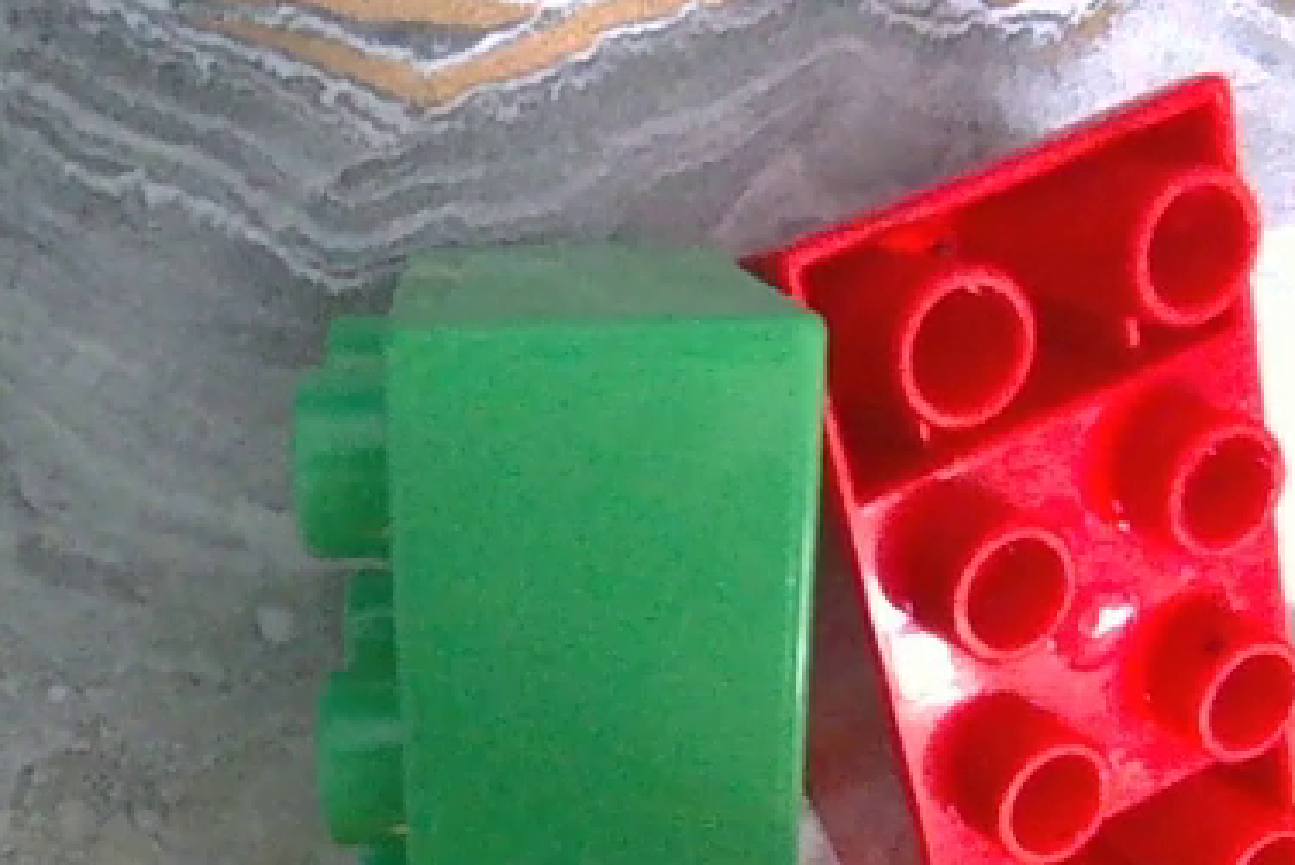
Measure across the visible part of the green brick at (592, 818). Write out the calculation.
Physical size ~ 2.3 cm
Endpoints: (326, 804), (794, 830)
Size in the image = sqrt((794 - 326)**2 + (830 - 804)**2) = 469 px
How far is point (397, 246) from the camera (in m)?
0.087
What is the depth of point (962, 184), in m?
0.080
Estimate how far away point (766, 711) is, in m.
0.064
